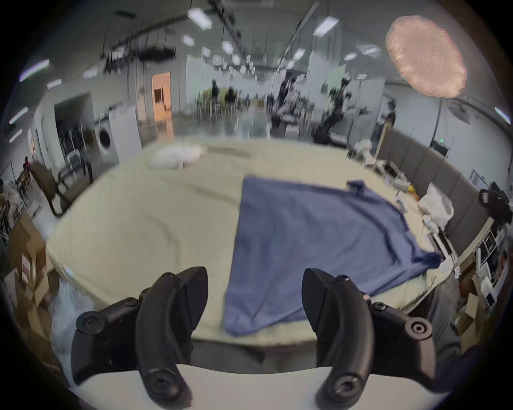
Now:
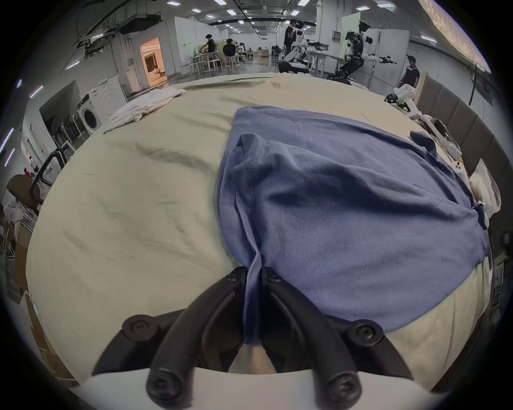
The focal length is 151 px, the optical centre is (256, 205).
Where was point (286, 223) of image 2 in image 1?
[262, 221]
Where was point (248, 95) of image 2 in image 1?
[248, 166]
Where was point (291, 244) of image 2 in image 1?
[263, 227]
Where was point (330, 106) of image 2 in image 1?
[292, 173]
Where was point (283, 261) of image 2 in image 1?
[260, 231]
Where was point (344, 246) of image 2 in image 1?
[280, 229]
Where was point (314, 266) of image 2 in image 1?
[270, 233]
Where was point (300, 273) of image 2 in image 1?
[265, 234]
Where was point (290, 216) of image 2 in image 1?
[263, 220]
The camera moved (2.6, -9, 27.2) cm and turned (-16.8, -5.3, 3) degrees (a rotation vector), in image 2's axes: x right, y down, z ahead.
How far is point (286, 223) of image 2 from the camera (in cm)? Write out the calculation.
Match in image 1: (262, 221)
Lens distortion: small
With the camera's turn undone = (262, 221) rotated by (16.8, 5.3, -3) degrees = (276, 176)
Disparity in y = 176 − 223 = -47 px
Pixels from centre = 176 − 205 = -29 px
Depth = (focal length × move down − pixels from centre × move ahead) / disparity = (151 × (-9) − (-29) × 27.2) / (-47) = (-1359 − (-788.8)) / (-47) = -570.2 / (-47) = 12.1 cm
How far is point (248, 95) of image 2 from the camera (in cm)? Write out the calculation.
Match in image 1: (248, 166)
Lens distortion: too large to triangulate
Depth ≈ 29.5 cm
